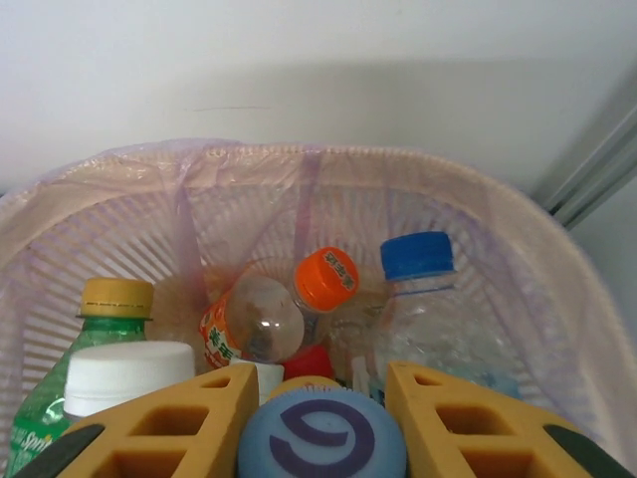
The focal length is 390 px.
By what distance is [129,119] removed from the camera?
1.377 ft

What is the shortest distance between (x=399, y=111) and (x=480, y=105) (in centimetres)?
7.9

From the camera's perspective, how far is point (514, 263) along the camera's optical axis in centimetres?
14.9

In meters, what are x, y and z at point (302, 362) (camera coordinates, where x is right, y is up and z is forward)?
(-0.010, -0.074, 0.234)

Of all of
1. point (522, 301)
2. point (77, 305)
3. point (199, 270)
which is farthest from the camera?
point (199, 270)

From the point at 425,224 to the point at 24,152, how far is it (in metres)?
0.514

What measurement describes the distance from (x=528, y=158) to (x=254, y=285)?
1.253 ft

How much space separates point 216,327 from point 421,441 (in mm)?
200

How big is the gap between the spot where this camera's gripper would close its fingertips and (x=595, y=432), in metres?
0.091

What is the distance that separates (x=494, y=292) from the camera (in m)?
0.161

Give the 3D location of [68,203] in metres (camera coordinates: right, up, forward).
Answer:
(-0.109, 0.015, 0.169)

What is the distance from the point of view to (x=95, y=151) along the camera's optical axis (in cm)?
47.0

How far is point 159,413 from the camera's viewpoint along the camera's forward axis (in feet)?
0.231

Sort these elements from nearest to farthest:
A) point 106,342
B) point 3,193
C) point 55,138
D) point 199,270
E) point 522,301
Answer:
point 522,301 < point 106,342 < point 199,270 < point 55,138 < point 3,193

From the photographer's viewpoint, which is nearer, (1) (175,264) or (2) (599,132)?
(1) (175,264)

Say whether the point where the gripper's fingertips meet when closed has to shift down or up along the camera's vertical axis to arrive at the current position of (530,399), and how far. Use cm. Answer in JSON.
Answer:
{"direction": "down", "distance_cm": 2.6}

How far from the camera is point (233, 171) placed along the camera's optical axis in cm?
17.2

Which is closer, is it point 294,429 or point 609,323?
point 294,429

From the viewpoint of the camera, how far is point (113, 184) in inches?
6.67

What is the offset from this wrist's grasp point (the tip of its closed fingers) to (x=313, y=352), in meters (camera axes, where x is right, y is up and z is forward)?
(-0.005, -0.037, 0.150)

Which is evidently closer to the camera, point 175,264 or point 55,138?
point 175,264

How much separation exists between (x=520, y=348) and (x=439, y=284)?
42mm

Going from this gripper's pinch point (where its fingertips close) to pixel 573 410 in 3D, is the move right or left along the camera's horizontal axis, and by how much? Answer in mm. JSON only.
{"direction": "right", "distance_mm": 81}

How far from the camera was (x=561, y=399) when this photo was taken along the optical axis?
0.130 m

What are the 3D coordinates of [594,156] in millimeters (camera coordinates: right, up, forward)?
(278, 82, 392)

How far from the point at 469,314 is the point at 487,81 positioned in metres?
0.276

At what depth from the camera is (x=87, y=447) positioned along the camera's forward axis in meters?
0.058
